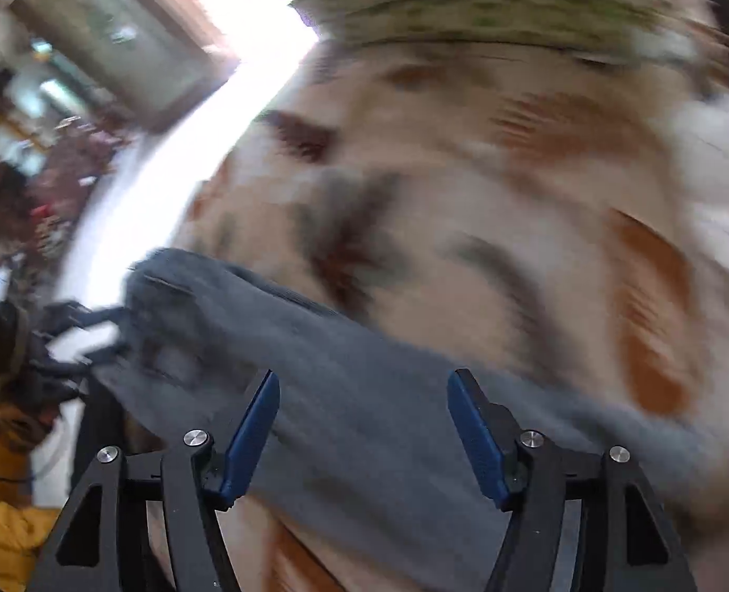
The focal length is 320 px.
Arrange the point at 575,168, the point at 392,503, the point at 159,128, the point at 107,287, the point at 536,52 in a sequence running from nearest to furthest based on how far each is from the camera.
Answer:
the point at 392,503
the point at 575,168
the point at 536,52
the point at 107,287
the point at 159,128

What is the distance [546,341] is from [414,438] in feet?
0.364

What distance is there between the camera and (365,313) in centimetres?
25.8

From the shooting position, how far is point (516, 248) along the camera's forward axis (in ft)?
0.733

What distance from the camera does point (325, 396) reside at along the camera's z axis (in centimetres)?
22.2

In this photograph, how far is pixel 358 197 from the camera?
294 mm

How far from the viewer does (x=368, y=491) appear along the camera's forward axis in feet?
0.657

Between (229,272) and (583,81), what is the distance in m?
0.425

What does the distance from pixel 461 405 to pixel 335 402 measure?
5.39 inches

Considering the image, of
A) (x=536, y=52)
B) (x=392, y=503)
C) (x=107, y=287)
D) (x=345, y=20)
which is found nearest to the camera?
(x=392, y=503)

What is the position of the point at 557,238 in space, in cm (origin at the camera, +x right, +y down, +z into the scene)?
(14.7, -4.3, 21.1)

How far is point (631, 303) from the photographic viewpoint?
17.5 centimetres

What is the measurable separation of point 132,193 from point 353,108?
2.089 meters

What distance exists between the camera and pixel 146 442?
1.045 ft

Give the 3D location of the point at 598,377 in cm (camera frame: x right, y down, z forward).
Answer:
(16.0, 5.6, 17.4)

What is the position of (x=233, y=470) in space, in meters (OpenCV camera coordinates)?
(-0.033, 0.044, 0.068)

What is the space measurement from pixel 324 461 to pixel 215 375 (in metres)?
0.134

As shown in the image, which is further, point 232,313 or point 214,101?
point 214,101

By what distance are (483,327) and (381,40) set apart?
406mm

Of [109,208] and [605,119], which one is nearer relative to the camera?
[605,119]

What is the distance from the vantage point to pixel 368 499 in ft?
0.653

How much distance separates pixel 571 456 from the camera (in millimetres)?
67
